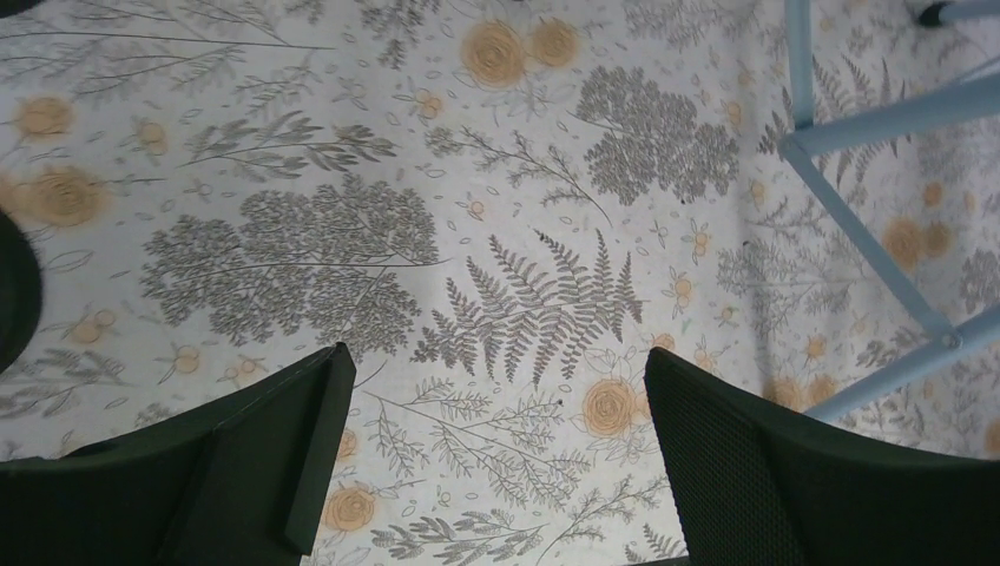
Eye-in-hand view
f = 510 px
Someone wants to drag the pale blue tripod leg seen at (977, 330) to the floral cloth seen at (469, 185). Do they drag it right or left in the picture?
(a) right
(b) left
b
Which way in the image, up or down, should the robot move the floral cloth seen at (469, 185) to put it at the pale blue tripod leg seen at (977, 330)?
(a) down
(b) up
a
